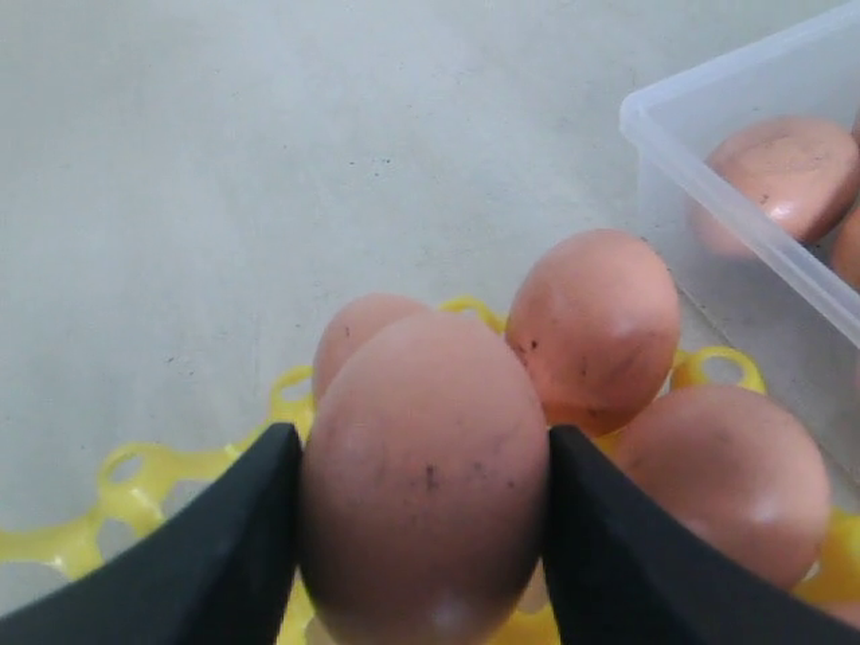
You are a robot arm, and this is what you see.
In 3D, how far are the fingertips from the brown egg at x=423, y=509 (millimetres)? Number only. 34
